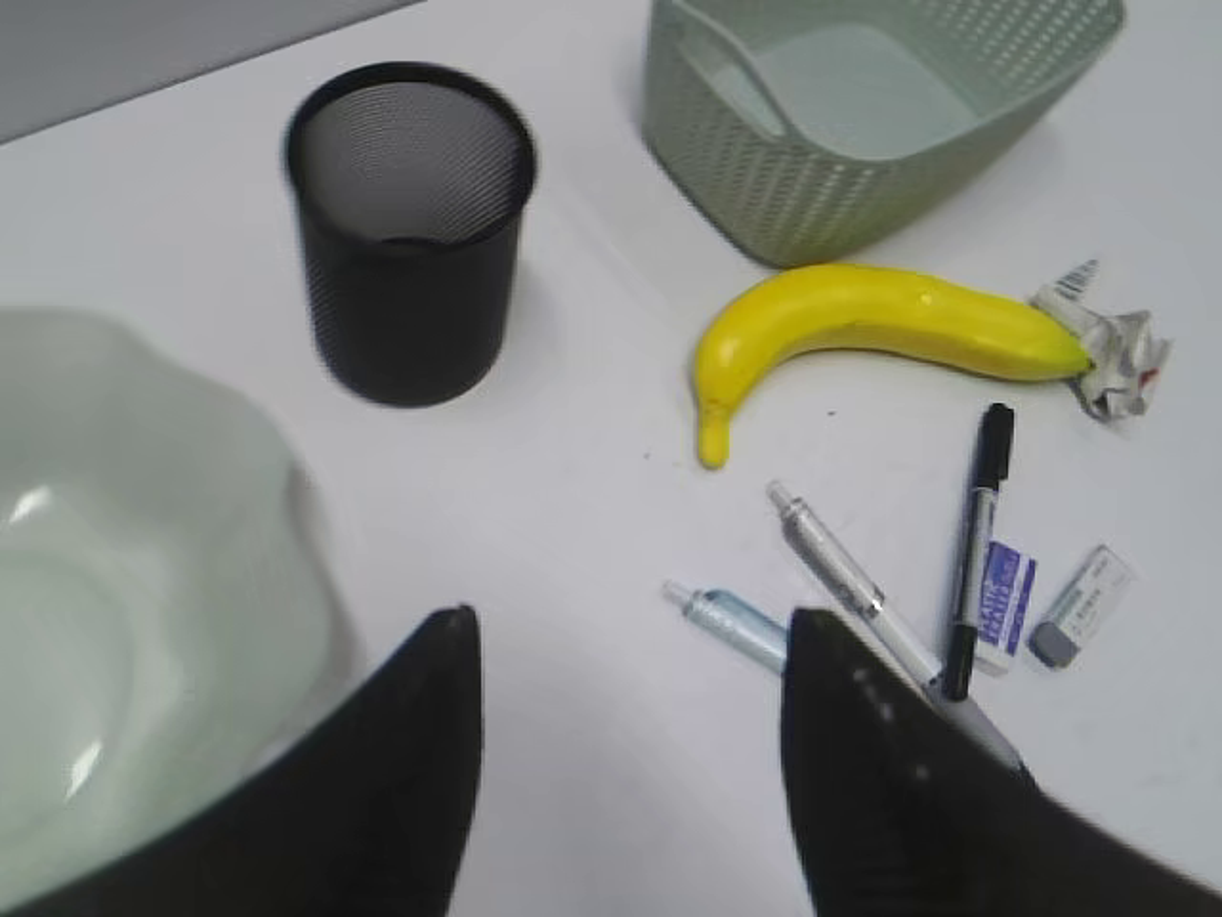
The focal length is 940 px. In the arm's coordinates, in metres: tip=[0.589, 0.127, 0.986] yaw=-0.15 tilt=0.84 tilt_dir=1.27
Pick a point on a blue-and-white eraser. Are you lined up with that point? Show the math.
Blue-and-white eraser: at (1007, 568)
Going straight down, the gripper lands at: (512, 820)
Error right in the picture ≈ 0.193 m
Error up in the picture ≈ 0.097 m
Picture right, in the arm's axes = (cos(yaw), sin(yaw)) = (cos(-0.15), sin(-0.15)) = (0.989, -0.149)
Picture up, in the arm's axes = (-sin(yaw), cos(yaw)) = (0.149, 0.989)
Move = error right * picture right + error up * picture up = 0.193 * (0.989, -0.149) + 0.097 * (0.149, 0.989) = (0.205, 0.067) m
Target = tip + move = (0.589, 0.127) + (0.205, 0.067) = (0.794, 0.194) m
Distance to move = sqrt(0.205^2 + 0.067^2) = 0.216 m
Lined up (within 0.02 m)? 0.216 >= 0.02, so no
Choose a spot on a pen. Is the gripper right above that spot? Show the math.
Pen: at (990, 467)
Going straight down, the gripper lands at: (512, 820)
Error right in the picture ≈ 0.193 m
Error up in the picture ≈ 0.140 m
Picture right, in the arm's axes = (cos(yaw), sin(yaw)) = (cos(-0.15), sin(-0.15)) = (0.989, -0.149)
Picture up, in the arm's axes = (-sin(yaw), cos(yaw)) = (0.149, 0.989)
Move = error right * picture right + error up * picture up = 0.193 * (0.989, -0.149) + 0.140 * (0.149, 0.989) = (0.212, 0.110) m
Target = tip + move = (0.589, 0.127) + (0.212, 0.110) = (0.801, 0.237) m
Distance to move = sqrt(0.212^2 + 0.110^2) = 0.239 m
Lined up (within 0.02 m)? 0.239 >= 0.02, so no
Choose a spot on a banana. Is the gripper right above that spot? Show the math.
Banana: at (825, 306)
Going straight down, the gripper lands at: (512, 820)
Error right in the picture ≈ 0.121 m
Error up in the picture ≈ 0.202 m
Picture right, in the arm's axes = (cos(yaw), sin(yaw)) = (cos(-0.15), sin(-0.15)) = (0.989, -0.149)
Picture up, in the arm's axes = (-sin(yaw), cos(yaw)) = (0.149, 0.989)
Move = error right * picture right + error up * picture up = 0.121 * (0.989, -0.149) + 0.202 * (0.149, 0.989) = (0.150, 0.182) m
Target = tip + move = (0.589, 0.127) + (0.150, 0.182) = (0.739, 0.309) m
Distance to move = sqrt(0.150^2 + 0.182^2) = 0.236 m
Lined up (within 0.02 m)? 0.236 >= 0.02, so no
